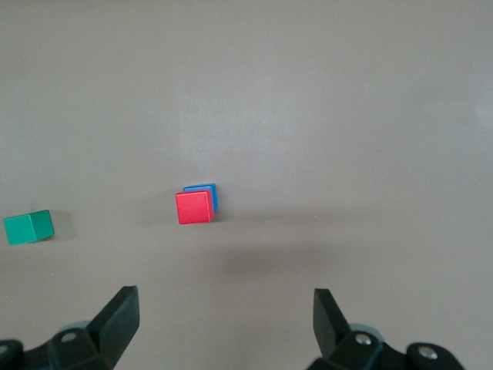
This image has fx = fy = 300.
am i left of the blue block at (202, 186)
No
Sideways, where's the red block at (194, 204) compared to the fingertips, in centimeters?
7.0 cm to the left
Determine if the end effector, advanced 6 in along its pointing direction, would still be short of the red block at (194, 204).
Yes
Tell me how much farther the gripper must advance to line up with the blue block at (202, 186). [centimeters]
35.2 cm
